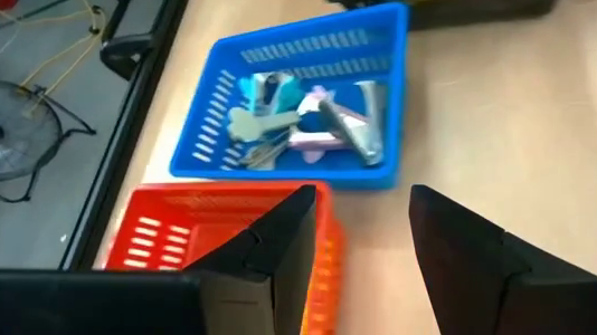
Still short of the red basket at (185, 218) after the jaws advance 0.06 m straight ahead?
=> Yes
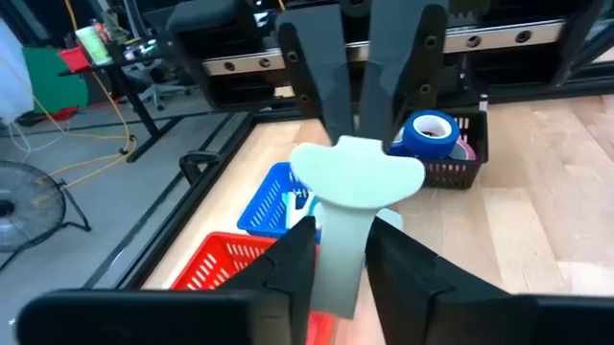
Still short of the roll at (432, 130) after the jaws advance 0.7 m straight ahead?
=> No
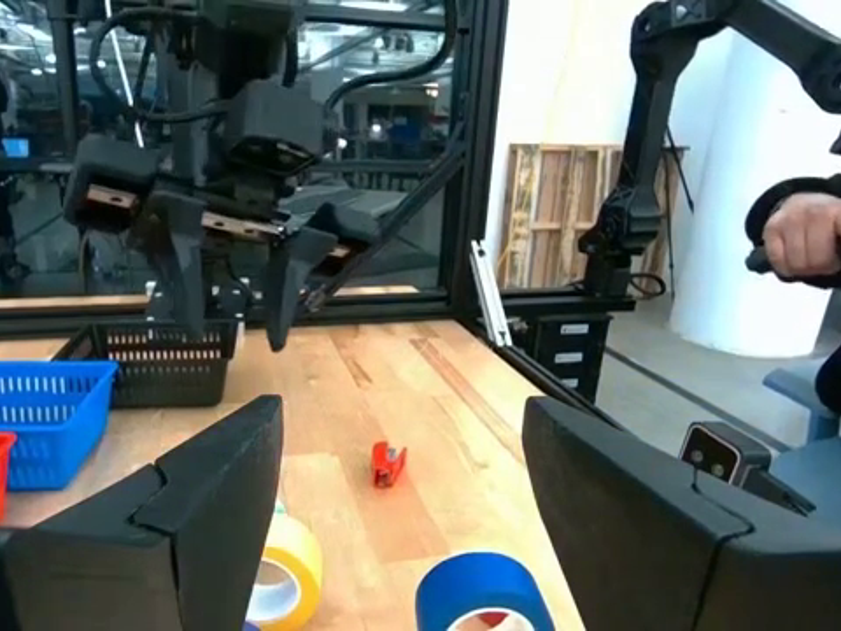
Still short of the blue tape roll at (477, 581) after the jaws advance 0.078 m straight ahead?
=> Yes
